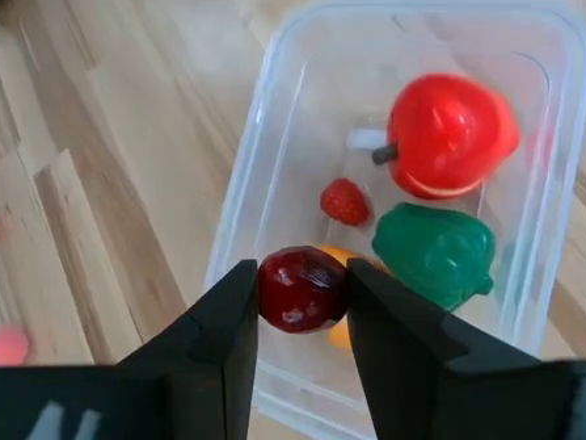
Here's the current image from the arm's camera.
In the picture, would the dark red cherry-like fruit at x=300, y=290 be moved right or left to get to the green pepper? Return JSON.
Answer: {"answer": "right"}
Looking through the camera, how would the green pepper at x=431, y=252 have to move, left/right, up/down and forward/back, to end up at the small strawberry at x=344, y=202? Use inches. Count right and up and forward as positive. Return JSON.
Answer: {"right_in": -1.2, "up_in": 0.9, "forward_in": 1.8}
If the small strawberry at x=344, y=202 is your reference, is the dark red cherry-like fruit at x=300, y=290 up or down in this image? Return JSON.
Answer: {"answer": "down"}
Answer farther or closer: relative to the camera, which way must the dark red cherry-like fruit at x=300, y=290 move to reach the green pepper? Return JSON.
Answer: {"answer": "farther"}
